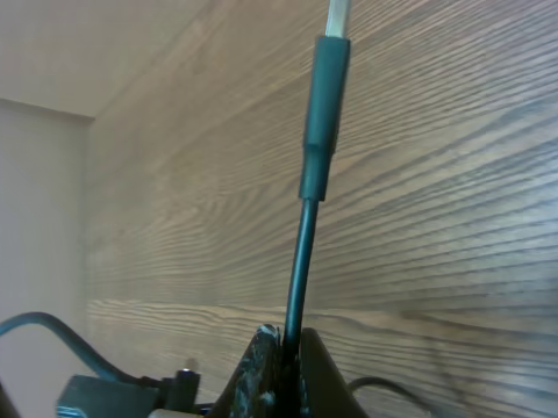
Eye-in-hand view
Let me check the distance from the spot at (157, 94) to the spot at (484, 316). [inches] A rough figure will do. 21in
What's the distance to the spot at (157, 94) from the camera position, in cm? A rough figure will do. 58cm
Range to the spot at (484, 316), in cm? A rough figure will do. 22cm
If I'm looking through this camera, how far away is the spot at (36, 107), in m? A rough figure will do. 0.81m
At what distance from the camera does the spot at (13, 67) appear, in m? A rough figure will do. 0.63m
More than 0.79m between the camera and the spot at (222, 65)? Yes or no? no
